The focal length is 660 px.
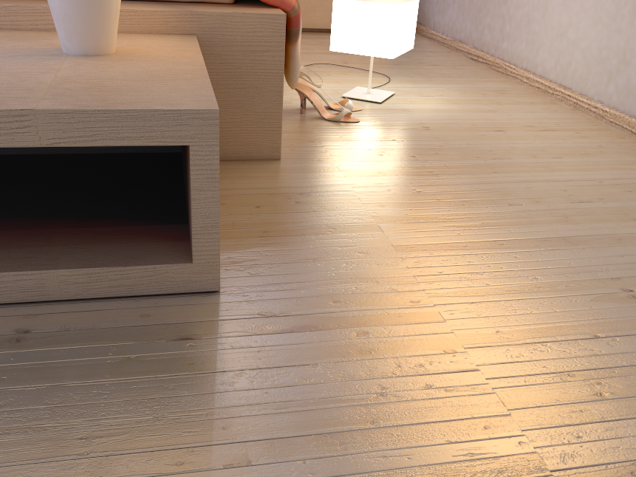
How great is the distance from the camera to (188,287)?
3.47ft

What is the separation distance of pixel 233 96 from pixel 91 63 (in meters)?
0.47

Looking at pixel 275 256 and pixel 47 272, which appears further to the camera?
pixel 275 256

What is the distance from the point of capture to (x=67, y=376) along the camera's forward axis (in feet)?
2.82

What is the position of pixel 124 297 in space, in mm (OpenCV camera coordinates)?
(-308, 95, 1041)

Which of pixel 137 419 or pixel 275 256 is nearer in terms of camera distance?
pixel 137 419

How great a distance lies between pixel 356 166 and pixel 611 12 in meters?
1.18

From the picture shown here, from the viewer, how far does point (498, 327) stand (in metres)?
1.03

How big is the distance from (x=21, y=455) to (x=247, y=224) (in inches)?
26.5

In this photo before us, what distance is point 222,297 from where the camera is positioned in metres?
1.06

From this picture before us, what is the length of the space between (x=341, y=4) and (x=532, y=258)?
1.24 metres

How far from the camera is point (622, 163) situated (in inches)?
71.6

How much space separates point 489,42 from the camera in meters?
3.02

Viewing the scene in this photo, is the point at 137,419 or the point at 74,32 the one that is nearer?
the point at 137,419

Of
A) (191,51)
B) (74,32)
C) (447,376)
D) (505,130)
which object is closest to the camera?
(447,376)

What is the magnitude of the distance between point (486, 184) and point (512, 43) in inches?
58.0

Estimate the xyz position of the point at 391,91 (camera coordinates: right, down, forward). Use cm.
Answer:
(28, -55, 245)

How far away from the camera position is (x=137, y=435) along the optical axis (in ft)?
2.53

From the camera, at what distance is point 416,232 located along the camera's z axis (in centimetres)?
133

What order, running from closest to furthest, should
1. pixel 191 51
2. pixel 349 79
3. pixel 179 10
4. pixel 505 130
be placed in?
1. pixel 191 51
2. pixel 179 10
3. pixel 505 130
4. pixel 349 79

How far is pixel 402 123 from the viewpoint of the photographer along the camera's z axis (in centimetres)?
206

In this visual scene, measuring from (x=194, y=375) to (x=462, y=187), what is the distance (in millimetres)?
923

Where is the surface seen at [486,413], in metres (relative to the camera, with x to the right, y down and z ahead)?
(0.22, 0.23, 0.84)
